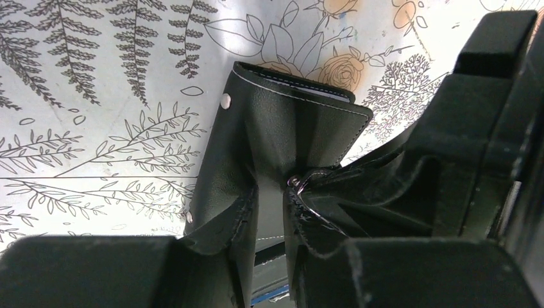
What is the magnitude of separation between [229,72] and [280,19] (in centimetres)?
3.1

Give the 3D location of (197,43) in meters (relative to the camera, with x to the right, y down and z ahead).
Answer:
(-0.030, -0.045, 0.109)

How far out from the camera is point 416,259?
0.032 meters

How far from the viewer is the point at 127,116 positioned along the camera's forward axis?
11.7 cm

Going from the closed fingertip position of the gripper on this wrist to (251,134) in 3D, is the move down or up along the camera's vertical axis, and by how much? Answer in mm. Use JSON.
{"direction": "up", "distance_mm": 29}

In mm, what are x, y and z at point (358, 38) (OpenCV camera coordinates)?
(42, -58, 134)

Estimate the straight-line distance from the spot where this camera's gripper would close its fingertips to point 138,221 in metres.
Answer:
0.076

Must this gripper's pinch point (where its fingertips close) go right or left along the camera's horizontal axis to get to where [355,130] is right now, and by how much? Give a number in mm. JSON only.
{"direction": "right", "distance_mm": 46}

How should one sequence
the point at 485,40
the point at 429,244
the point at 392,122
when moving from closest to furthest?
1. the point at 429,244
2. the point at 485,40
3. the point at 392,122

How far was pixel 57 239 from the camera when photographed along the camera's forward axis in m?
0.034

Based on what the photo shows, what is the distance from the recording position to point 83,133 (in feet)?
0.374

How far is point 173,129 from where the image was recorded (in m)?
0.128

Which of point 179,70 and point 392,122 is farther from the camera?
point 392,122

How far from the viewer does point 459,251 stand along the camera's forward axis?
1.30 inches

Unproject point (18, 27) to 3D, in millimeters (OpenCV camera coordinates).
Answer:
(-81, -41, 87)

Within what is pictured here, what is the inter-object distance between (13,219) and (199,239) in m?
0.113

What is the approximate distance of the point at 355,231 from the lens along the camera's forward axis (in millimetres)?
126

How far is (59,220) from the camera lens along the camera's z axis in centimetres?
13.6

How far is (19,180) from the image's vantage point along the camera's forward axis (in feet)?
0.383

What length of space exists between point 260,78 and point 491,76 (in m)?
0.077

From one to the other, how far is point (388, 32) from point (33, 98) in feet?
0.513

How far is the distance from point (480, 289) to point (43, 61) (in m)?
0.130

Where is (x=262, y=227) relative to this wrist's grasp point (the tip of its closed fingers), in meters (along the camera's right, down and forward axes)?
(-0.005, 0.027, 0.028)

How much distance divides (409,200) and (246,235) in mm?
54

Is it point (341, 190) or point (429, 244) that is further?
point (341, 190)

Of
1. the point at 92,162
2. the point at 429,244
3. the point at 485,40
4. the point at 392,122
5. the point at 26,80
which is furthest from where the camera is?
the point at 392,122

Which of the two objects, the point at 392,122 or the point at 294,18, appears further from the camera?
the point at 392,122
